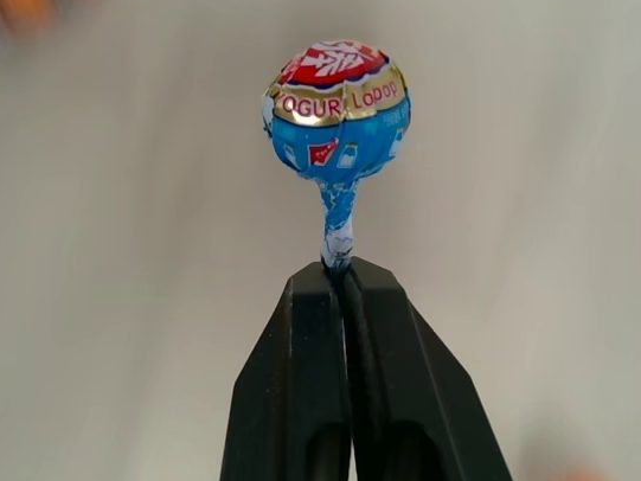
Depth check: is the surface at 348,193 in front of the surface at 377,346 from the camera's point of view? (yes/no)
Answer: No
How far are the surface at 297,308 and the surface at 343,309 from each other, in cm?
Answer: Roughly 1.1 cm
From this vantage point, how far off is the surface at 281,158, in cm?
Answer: Roughly 9.0 cm
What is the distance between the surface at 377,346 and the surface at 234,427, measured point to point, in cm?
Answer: Roughly 2.2 cm
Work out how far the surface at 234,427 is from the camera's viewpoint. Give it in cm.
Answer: Roughly 6.1 cm
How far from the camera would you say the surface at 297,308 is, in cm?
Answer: Roughly 7.4 cm
